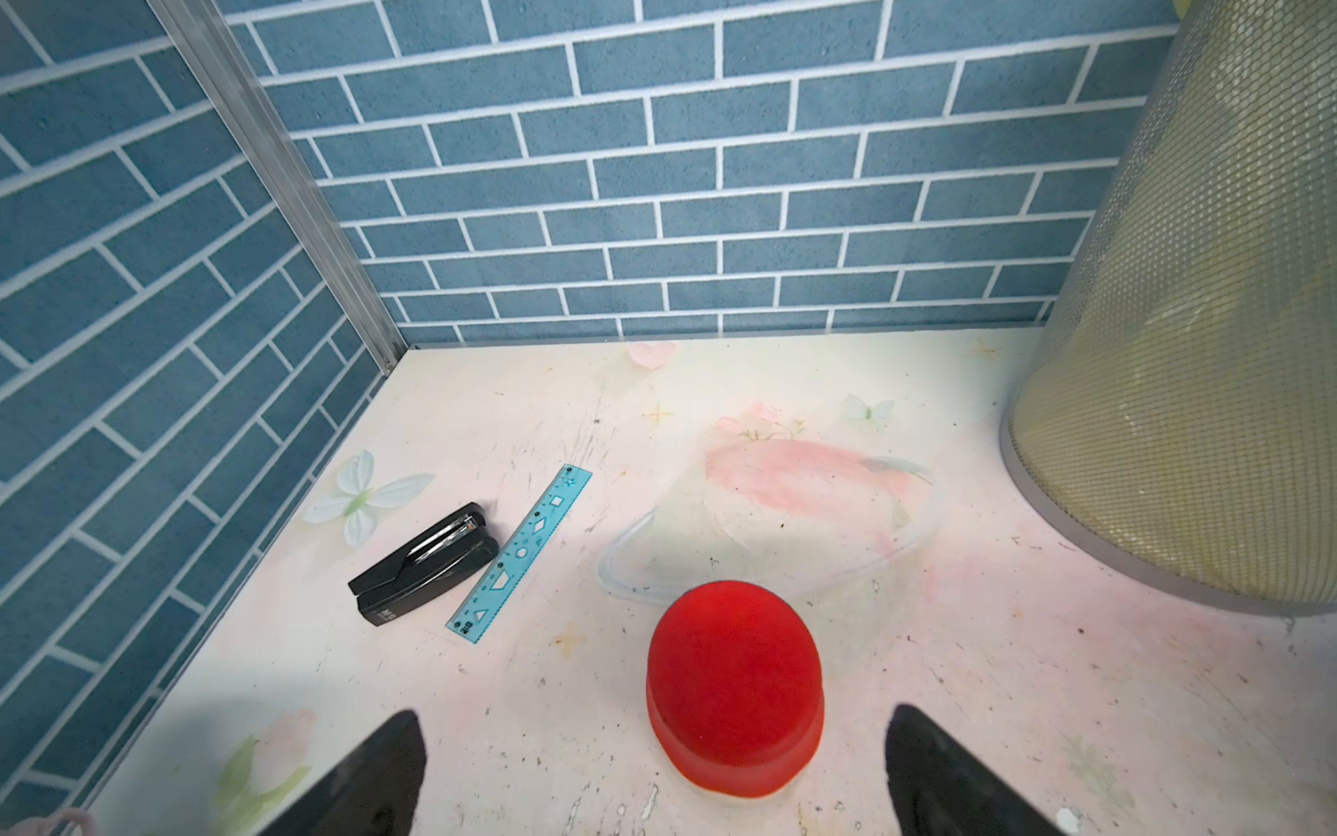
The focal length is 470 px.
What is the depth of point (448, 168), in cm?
44.5
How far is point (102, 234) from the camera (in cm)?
35.7
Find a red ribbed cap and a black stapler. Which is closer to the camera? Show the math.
Red ribbed cap: at (734, 687), depth: about 16.8 cm
Black stapler: at (423, 565), depth: about 34.5 cm
Depths: 16.8 < 34.5
Closer to the camera: red ribbed cap
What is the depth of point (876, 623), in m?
0.306
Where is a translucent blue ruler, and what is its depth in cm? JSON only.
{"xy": [520, 554], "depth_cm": 36.8}
